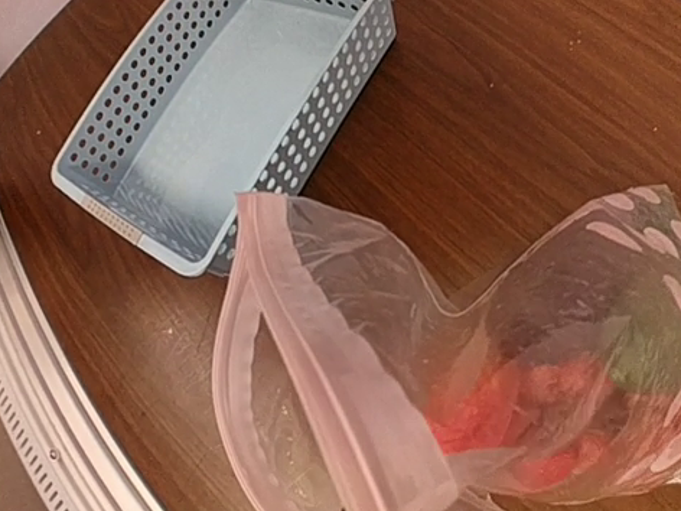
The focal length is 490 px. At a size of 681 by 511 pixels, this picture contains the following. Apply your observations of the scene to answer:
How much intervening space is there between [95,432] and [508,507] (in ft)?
1.19

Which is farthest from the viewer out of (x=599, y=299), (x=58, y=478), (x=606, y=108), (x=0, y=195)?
(x=0, y=195)

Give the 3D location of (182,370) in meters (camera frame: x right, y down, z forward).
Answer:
(-0.135, 0.097, 0.397)

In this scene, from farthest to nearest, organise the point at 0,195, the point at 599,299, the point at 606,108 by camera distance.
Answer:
the point at 0,195, the point at 606,108, the point at 599,299

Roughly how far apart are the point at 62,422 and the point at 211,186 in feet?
0.91

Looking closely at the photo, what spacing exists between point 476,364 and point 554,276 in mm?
88

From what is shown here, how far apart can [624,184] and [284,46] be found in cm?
34.1

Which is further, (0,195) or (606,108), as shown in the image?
(0,195)

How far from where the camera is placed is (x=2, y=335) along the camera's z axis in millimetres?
465

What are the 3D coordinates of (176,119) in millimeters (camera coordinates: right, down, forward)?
(-169, -137, 469)

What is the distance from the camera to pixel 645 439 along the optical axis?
0.932 feet

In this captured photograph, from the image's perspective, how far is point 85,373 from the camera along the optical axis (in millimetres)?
422

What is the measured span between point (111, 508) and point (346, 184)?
1.201 feet

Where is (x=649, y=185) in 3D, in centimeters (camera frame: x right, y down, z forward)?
(24.7, -5.6, 33.5)

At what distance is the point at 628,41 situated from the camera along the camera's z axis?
1.215 ft

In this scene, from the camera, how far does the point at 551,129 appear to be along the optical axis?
0.37m

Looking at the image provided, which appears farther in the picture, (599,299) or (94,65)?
(94,65)

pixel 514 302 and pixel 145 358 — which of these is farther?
pixel 145 358

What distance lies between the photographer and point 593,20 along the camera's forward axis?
1.261 feet

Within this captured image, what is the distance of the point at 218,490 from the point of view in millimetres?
361

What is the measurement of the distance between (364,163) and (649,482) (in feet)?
1.11

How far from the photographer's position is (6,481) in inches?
16.38

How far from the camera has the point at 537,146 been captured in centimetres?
36.8
